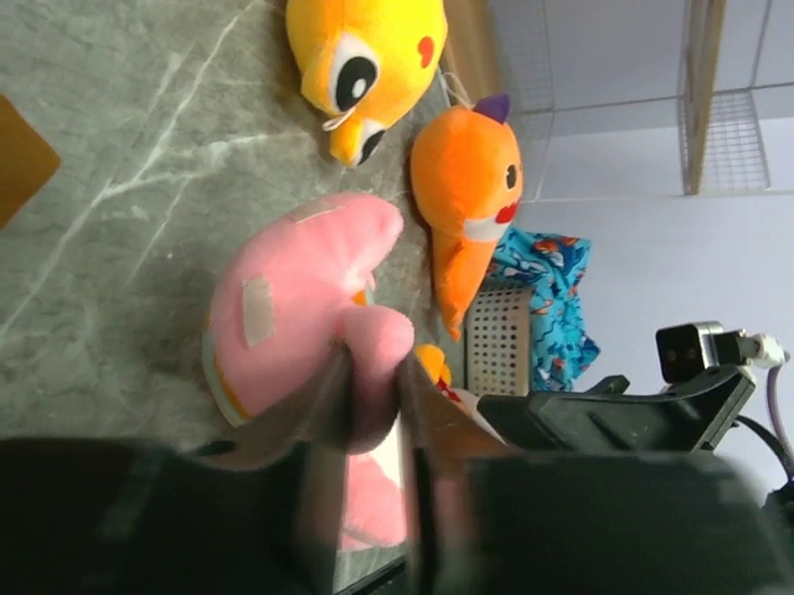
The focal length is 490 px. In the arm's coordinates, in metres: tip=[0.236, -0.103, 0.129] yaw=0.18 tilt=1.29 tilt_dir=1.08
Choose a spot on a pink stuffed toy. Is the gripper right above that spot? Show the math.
Pink stuffed toy: at (285, 298)
Where the gripper would land: (116, 335)
Error right in the image ≈ -0.008 m, after correcting for the viewing angle (in raw pixels, the point is right of the landing spot)
Error up in the image ≈ 0.018 m
Image right, in the arm's axes = (cos(yaw), sin(yaw)) = (cos(0.18), sin(0.18)) = (0.984, 0.179)
Image up, in the arm's axes = (-sin(yaw), cos(yaw)) = (-0.179, 0.984)
Move = error right · image right + error up · image up = -0.008 · (0.984, 0.179) + 0.018 · (-0.179, 0.984) = (-0.011, 0.016) m
Goal = tip + move = (0.236, -0.103) + (-0.011, 0.016) = (0.225, -0.087) m
Distance to move = √((-0.011)² + 0.016²) = 0.019 m
Lined up (within 0.02 m)? 0.019 < 0.02, so yes
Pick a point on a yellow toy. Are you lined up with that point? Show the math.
Yellow toy: at (367, 55)
Where the gripper would land: (116, 335)
Error right in the image ≈ 0.086 m
Error up in the image ≈ 0.139 m
Image right, in the arm's axes = (cos(yaw), sin(yaw)) = (cos(0.18), sin(0.18)) = (0.984, 0.179)
Image up, in the arm's axes = (-sin(yaw), cos(yaw)) = (-0.179, 0.984)
Move = error right · image right + error up · image up = 0.086 · (0.984, 0.179) + 0.139 · (-0.179, 0.984) = (0.060, 0.152) m
Goal = tip + move = (0.236, -0.103) + (0.060, 0.152) = (0.296, 0.049) m
Distance to move = √(0.060² + 0.152²) = 0.163 m
Lined up (within 0.02 m)? 0.163 ≥ 0.02, so no
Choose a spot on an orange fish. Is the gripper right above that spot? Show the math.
Orange fish: at (467, 172)
Where the gripper would land: (116, 335)
Error right in the image ≈ 0.257 m
Error up in the image ≈ 0.115 m
Image right, in the arm's axes = (cos(yaw), sin(yaw)) = (cos(0.18), sin(0.18)) = (0.984, 0.179)
Image up, in the arm's axes = (-sin(yaw), cos(yaw)) = (-0.179, 0.984)
Move = error right · image right + error up · image up = 0.257 · (0.984, 0.179) + 0.115 · (-0.179, 0.984) = (0.232, 0.159) m
Goal = tip + move = (0.236, -0.103) + (0.232, 0.159) = (0.468, 0.056) m
Distance to move = √(0.232² + 0.159²) = 0.281 m
Lined up (within 0.02 m)? 0.281 ≥ 0.02, so no
